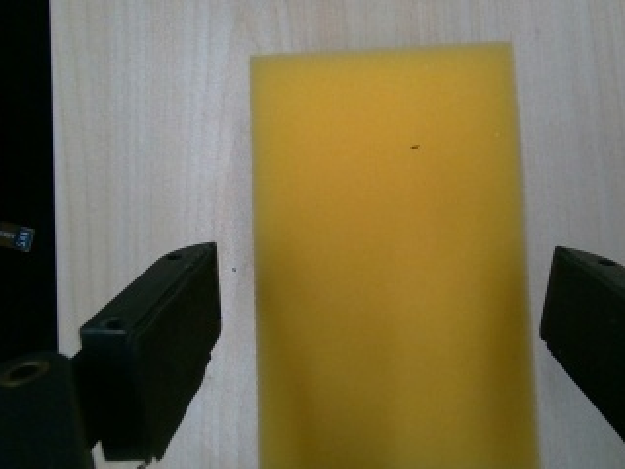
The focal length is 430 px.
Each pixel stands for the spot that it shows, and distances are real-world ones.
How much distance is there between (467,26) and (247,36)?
0.249ft

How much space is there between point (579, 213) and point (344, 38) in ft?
0.323

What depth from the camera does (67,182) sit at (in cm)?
15.3

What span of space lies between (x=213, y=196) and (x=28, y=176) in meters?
0.178

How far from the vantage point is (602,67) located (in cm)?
13.5

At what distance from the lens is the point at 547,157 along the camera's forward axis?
0.446 ft

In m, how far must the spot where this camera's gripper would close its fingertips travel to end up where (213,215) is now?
0.062

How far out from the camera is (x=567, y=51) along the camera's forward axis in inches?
5.39

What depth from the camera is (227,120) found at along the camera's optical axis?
148 mm

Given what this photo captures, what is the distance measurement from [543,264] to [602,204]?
0.091 feet

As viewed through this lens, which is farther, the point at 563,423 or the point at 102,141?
the point at 102,141

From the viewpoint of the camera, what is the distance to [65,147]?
154 millimetres

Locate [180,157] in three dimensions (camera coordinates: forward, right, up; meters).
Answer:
(0.149, -0.045, 0.027)

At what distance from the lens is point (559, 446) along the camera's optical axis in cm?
13.1

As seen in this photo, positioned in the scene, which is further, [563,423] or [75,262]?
[75,262]

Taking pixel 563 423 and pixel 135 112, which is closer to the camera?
pixel 563 423

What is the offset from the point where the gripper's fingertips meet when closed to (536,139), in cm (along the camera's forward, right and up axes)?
(2.5, 5.9, 3.8)

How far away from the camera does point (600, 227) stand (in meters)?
0.133

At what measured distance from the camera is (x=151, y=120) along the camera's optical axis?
0.151 metres

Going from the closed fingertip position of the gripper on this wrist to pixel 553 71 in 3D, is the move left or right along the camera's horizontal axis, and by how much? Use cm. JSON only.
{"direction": "right", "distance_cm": 6.5}

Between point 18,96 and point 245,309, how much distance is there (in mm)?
219

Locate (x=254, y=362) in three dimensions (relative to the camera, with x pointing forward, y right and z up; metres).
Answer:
(0.143, -0.019, -0.043)

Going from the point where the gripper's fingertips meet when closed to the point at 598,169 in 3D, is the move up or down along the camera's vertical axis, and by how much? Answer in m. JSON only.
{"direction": "up", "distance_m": 0.028}

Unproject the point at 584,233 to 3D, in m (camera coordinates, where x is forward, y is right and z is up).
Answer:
(0.133, 0.090, 0.000)
